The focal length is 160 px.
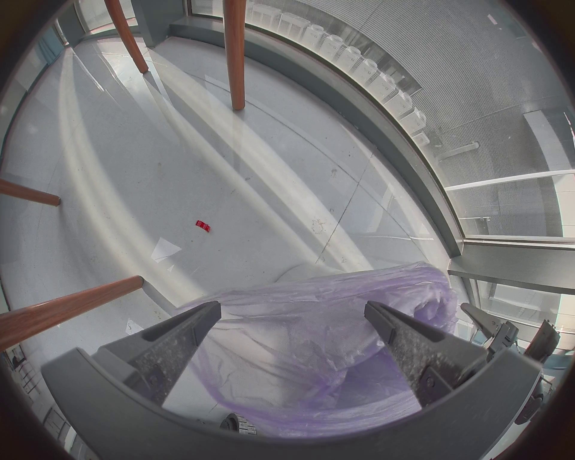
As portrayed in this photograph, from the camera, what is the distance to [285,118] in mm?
305

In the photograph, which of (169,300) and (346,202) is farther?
(346,202)

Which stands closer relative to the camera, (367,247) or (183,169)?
(183,169)

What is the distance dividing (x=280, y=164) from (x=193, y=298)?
0.322 m

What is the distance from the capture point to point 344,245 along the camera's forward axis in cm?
34.8

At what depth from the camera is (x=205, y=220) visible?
26.8 cm

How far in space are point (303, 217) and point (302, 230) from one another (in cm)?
2.7

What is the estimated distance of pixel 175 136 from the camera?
244 mm

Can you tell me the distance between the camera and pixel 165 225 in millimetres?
248

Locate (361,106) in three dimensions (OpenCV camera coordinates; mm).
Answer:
(186, -308, 301)

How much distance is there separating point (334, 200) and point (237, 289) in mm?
278

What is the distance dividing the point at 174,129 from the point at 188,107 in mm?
61

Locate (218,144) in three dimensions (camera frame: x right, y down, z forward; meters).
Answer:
(-0.136, -0.168, 0.269)

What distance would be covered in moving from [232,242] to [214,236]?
0.034 m

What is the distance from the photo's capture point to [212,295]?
10.72 inches

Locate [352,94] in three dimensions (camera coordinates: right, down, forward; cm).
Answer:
(16.5, -34.1, 29.4)

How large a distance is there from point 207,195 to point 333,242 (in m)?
0.279

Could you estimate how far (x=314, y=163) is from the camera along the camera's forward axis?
1.062 ft

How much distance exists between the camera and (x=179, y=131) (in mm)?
245

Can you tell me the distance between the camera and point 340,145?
0.344 m
